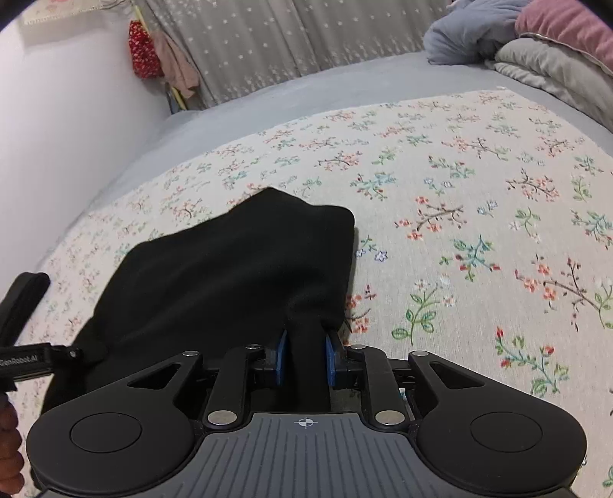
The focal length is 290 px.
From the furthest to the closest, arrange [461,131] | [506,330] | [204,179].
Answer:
[204,179] → [461,131] → [506,330]

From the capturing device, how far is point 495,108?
303 millimetres

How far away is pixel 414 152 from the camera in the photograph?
268 millimetres

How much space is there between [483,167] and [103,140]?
2.145m

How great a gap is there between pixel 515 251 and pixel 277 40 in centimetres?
217.8

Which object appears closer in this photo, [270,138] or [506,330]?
[506,330]

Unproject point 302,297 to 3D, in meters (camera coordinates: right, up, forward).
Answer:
(-0.003, -0.017, 0.148)

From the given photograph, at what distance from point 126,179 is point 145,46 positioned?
173.9 cm

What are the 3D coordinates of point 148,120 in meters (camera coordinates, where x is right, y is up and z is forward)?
(-1.307, 1.172, 1.840)

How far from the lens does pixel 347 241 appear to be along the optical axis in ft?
0.591

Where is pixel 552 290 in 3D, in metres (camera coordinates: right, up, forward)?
(0.144, -0.015, 0.122)

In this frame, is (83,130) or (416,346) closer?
(416,346)

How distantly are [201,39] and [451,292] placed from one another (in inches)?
97.78

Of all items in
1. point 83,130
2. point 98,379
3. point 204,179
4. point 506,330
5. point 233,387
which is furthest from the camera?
point 83,130

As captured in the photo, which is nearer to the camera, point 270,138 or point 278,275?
point 278,275

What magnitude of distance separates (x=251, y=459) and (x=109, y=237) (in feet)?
1.775

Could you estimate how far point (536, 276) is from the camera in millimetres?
133

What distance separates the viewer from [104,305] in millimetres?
219

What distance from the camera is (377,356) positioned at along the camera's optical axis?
8.8 cm

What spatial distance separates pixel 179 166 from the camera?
21.51 inches

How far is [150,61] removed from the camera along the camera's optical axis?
1.589 metres

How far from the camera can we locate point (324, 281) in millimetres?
153

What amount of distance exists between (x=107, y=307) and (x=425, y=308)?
0.262m
